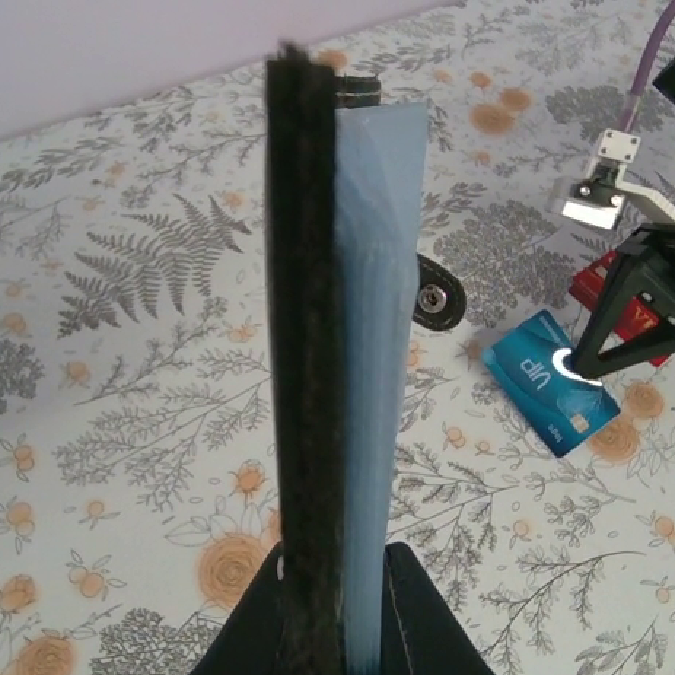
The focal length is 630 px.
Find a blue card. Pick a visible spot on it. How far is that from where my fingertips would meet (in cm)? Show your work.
Where the fingertips would meet: at (344, 576), depth ≈ 9.5 cm
Blue card: at (567, 407), depth ≈ 40.8 cm
Ahead = object depth - fingertip depth = 40.8 - 9.5 = 31.3 cm
Right of the fingertips ≈ 15.1 cm
Down from the fingertips ≈ 0.4 cm
Straight-line distance = √(ahead² + right² + down²) = √(31.3² + 15.1² + 0.4²) = 34.8 cm
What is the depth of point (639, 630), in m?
0.359
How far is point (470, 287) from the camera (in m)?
0.470
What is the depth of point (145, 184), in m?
0.491
